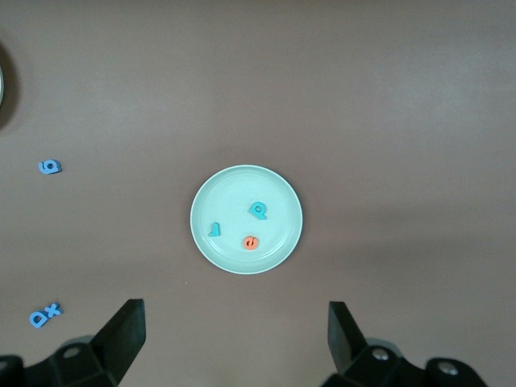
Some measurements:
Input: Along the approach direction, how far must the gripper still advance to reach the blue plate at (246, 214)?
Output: 40.6 centimeters or so.
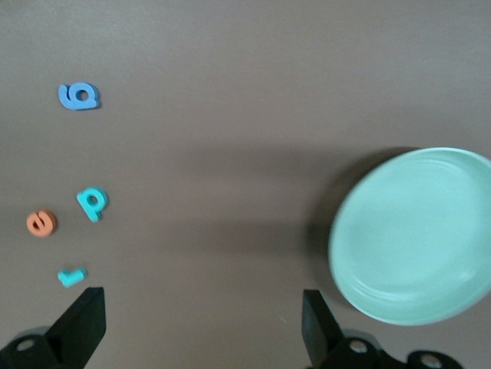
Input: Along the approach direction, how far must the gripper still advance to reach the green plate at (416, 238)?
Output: 19.6 centimeters or so.
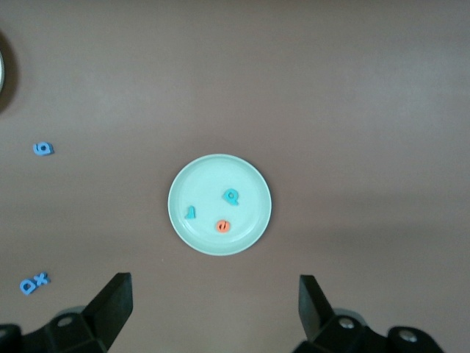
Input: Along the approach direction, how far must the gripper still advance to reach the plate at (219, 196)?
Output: 39.8 centimeters or so.
